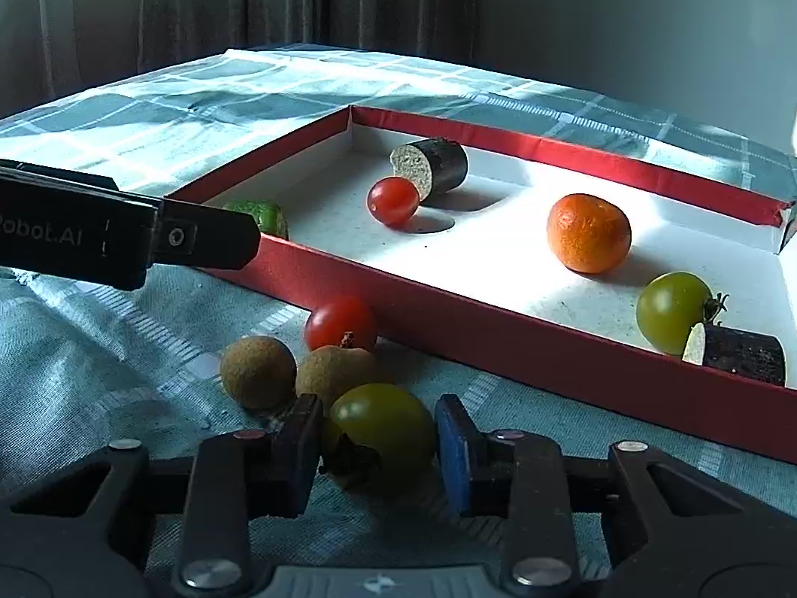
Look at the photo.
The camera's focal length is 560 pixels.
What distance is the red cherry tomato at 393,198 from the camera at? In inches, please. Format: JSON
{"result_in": 11.5}
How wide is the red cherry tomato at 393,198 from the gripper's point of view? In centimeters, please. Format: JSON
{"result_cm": 2.7}
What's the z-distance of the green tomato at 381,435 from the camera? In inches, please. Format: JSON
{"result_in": 5.0}
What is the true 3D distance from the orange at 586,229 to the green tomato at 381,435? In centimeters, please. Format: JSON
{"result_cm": 17.1}
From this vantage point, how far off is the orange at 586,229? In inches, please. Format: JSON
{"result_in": 10.0}
